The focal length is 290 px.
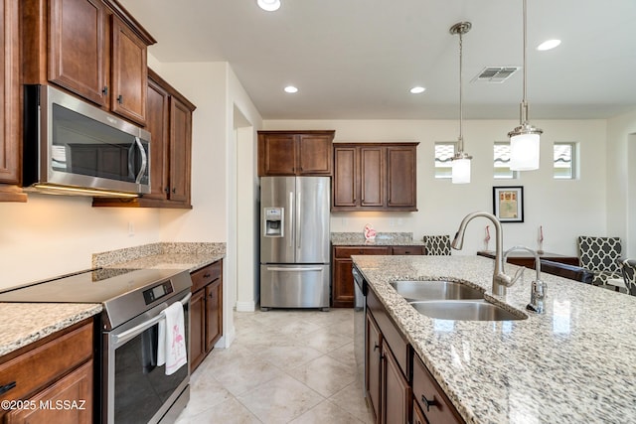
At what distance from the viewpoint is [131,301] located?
1420 millimetres

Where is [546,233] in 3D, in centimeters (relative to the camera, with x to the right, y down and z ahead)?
(367, 35, 464)

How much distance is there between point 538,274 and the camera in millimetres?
1223

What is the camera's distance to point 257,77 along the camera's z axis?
3.18 m

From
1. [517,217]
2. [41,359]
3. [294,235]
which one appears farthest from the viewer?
[517,217]

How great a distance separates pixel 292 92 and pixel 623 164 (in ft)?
16.6

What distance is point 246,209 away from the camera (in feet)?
12.8

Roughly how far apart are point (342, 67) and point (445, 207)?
9.47ft

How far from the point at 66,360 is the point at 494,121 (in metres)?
5.61

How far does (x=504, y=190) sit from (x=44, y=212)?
5.51 metres

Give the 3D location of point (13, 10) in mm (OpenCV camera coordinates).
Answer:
(-1264, -837, 1195)

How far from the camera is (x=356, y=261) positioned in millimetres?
2359

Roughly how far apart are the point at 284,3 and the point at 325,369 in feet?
9.39

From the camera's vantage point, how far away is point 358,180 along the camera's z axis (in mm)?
4336

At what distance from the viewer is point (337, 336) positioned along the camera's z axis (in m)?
3.13

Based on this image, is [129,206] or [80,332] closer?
[80,332]

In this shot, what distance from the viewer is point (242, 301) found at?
3920mm

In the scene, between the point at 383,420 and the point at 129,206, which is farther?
the point at 129,206

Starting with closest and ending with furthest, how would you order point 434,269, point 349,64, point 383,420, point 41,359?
1. point 41,359
2. point 383,420
3. point 434,269
4. point 349,64

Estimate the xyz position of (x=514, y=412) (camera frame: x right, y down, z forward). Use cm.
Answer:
(39, 40, 57)

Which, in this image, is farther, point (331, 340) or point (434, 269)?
point (331, 340)

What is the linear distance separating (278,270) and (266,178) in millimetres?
1257

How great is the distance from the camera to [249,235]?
3893 mm
